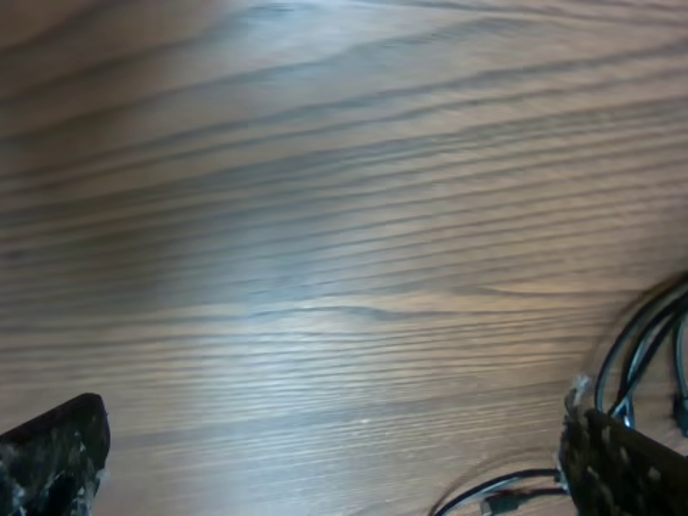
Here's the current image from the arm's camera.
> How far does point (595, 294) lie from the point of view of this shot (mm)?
Somewhere near 255 mm.
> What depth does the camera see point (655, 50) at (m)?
0.194 m, roughly.
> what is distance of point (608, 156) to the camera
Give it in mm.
Close to 214 mm.
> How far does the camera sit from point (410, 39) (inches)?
I'd say 6.7 in.
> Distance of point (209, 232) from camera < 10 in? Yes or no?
Yes.
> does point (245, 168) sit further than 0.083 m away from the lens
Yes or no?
Yes.
